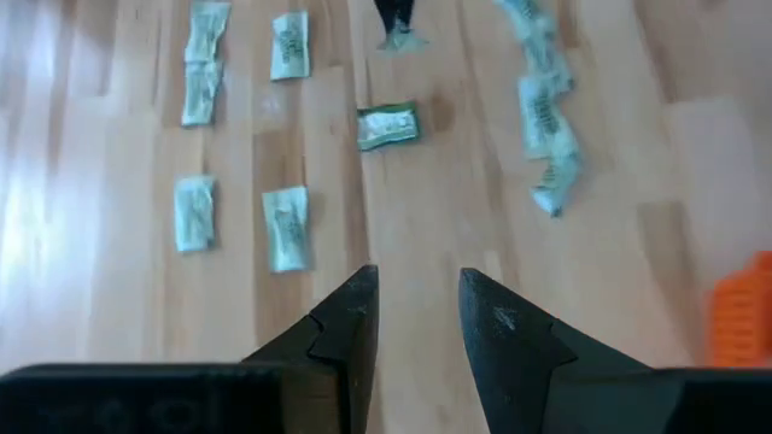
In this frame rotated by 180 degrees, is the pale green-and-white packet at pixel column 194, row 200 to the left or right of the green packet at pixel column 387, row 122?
right
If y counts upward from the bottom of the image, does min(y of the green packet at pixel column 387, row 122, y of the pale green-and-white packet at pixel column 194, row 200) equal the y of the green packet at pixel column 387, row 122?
no
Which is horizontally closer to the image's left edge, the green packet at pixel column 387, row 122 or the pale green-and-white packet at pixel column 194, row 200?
the pale green-and-white packet
